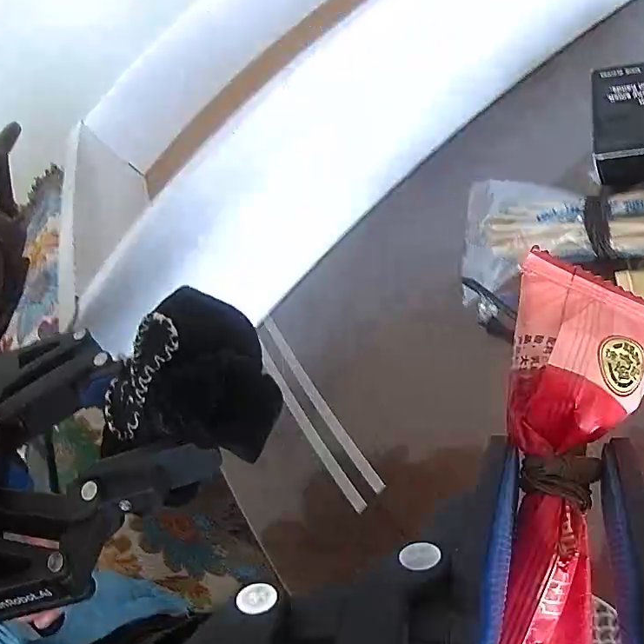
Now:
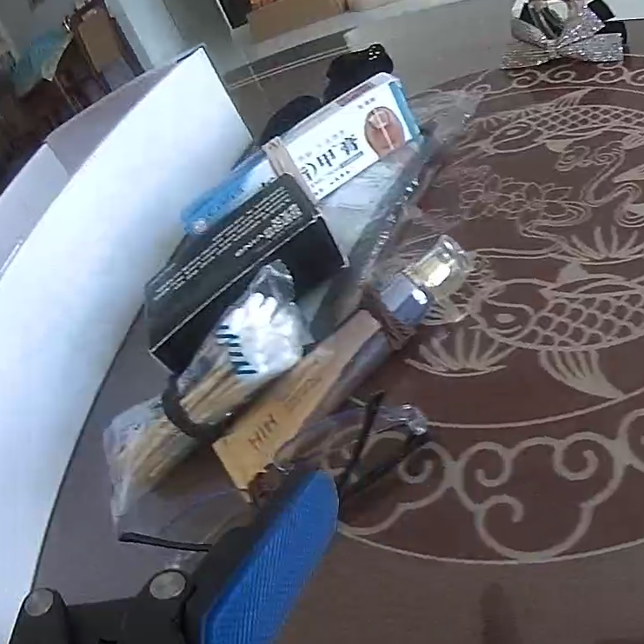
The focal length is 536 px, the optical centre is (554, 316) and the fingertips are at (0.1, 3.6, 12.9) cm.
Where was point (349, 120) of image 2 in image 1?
out of view
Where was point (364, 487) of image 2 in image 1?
out of view
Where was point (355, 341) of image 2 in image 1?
out of view
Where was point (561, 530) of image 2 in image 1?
out of view
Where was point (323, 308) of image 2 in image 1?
out of view
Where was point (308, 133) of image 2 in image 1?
out of view
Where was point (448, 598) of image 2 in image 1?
out of view
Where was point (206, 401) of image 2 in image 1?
[640, 238]
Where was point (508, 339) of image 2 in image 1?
out of view
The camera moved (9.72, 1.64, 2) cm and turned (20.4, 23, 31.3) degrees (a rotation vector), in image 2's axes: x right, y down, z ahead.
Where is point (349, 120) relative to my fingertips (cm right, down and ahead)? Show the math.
Same point in image 1: out of view, so can't triangulate
Estimated depth ≈ 26.3 cm
Right of the camera ≈ -11.1 cm
Down from the camera ≈ -10.7 cm
Offset = (right, down, depth) - fingertips = (-11.1, -10.7, 26.3) - (0.1, 3.6, 12.9) = (-11.2, -14.3, 13.4) cm
Between the fingers? no
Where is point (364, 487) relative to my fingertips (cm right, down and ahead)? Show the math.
Same point in image 1: out of view, so can't triangulate
Estimated depth ≈ 18.3 cm
Right of the camera ≈ -7.0 cm
Down from the camera ≈ 6.3 cm
Offset = (right, down, depth) - fingertips = (-7.0, 6.3, 18.3) - (0.1, 3.6, 12.9) = (-7.1, 2.7, 5.4) cm
Between the fingers? no
